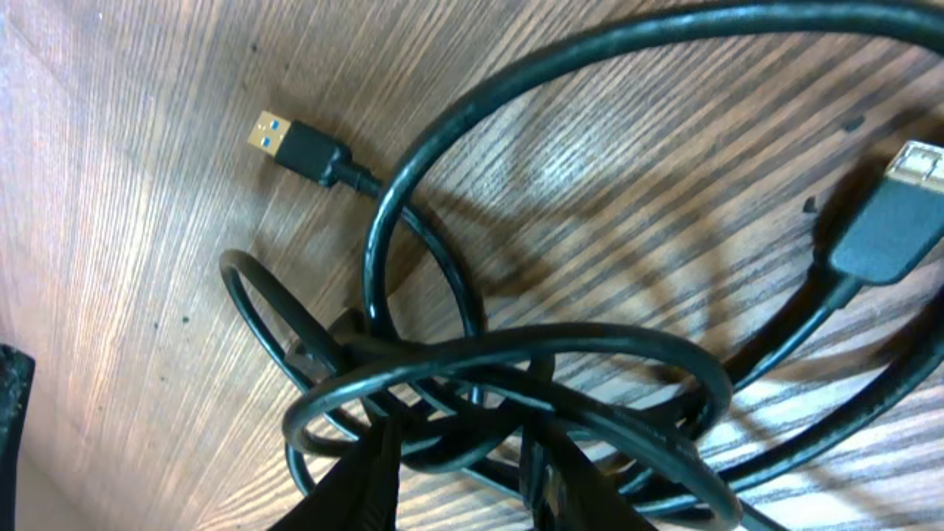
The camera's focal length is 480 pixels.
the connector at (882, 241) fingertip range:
3.4 in
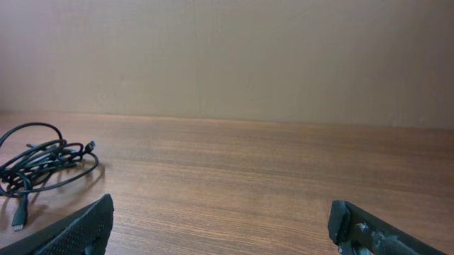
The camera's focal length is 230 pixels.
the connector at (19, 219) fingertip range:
15.3 in
